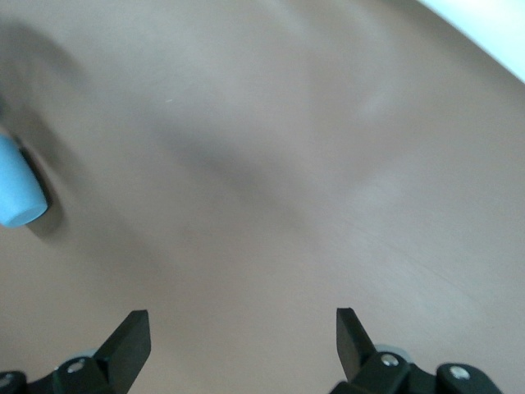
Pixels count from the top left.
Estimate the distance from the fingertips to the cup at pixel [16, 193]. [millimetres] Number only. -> 384
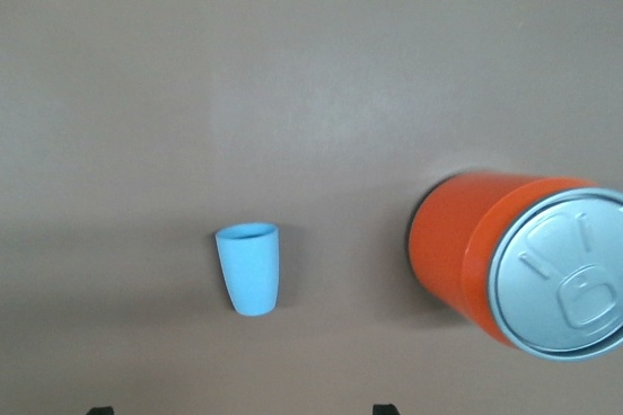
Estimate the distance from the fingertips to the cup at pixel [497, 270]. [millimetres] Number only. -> 320
